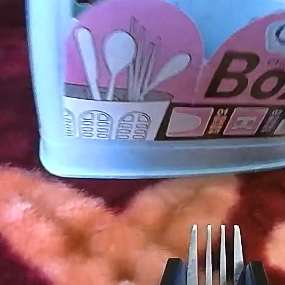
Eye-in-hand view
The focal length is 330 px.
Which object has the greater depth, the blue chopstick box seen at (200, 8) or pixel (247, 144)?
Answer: pixel (247, 144)
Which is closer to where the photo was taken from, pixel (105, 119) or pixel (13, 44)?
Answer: pixel (105, 119)
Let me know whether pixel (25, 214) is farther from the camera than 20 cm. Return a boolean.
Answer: false
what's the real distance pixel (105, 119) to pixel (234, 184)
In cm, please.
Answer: 8.1 cm
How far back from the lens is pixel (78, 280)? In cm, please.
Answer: 12.5 cm
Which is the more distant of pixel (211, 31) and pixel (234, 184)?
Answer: pixel (234, 184)
